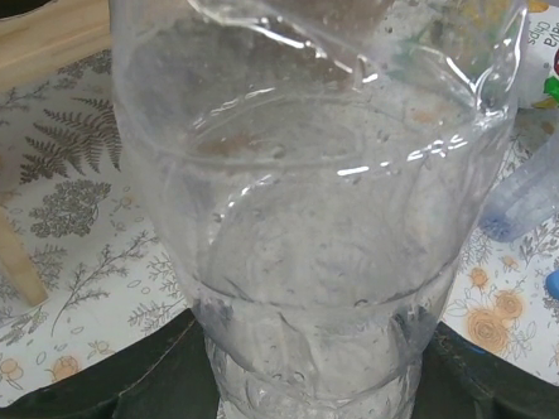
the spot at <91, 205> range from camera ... 45.0 centimetres
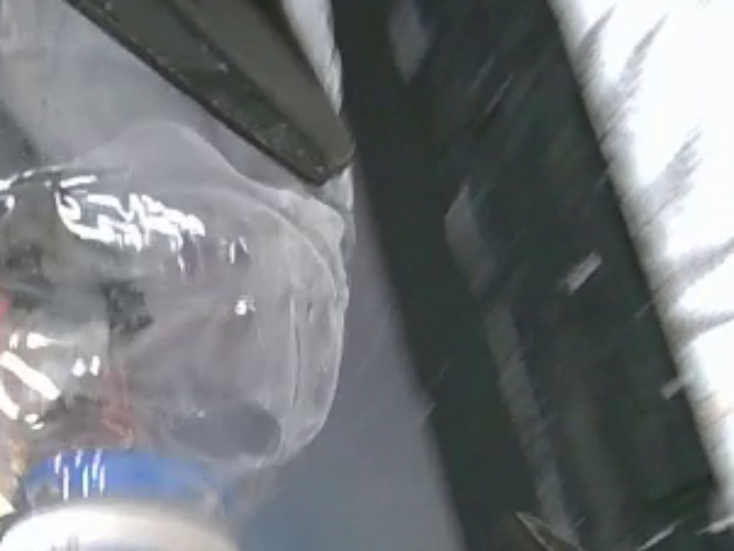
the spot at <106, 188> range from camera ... 12.9 centimetres
